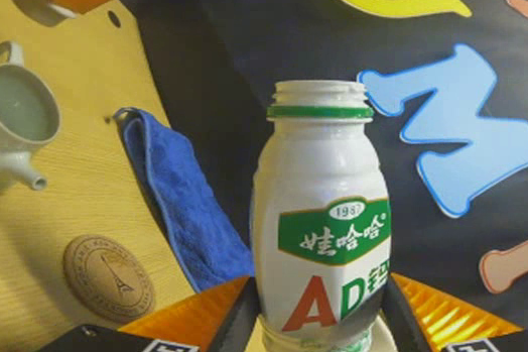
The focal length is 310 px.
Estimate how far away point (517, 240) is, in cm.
50.0
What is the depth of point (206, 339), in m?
0.09
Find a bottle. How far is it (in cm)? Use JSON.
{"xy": [318, 208], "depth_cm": 10.3}
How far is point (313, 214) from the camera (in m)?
0.10
